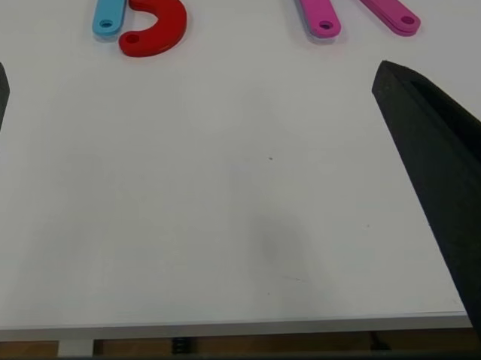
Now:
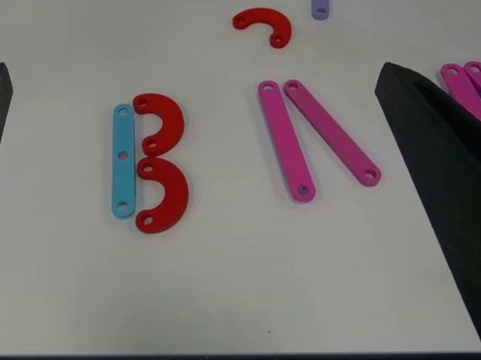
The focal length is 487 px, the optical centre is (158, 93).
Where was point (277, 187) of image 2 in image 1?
[293, 24]
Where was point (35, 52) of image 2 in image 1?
out of view
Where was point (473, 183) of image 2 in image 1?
on the gripper
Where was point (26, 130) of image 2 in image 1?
out of view
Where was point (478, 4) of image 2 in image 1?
out of view
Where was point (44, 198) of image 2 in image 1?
[13, 18]
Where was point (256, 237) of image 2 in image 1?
[263, 70]
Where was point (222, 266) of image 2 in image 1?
[218, 93]
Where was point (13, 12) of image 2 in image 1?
out of view
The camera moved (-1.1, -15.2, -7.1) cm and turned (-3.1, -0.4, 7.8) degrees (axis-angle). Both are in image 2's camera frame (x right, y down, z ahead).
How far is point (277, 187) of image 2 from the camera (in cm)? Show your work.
In image 1: (293, 24)
Lens distortion: small
Without the rotation = (293, 24) rotated by (3.1, 0.4, -7.8) degrees = (286, -21)
Shift in y = -21 - 187 = -208 px
Pixels from centre = -21 - 93 = -114 px
Depth = (focal length * move down - pixels from centre * move ahead) / shift = (487 * (-15.2) - (-114) * (-7.1)) / (-208) = (-7402.4 - 809.4) / (-208) = -8211.8 / (-208) = 39.5 cm
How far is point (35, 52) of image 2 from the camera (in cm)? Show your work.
In image 1: out of view, so can't triangulate
Estimated depth: about 54.9 cm
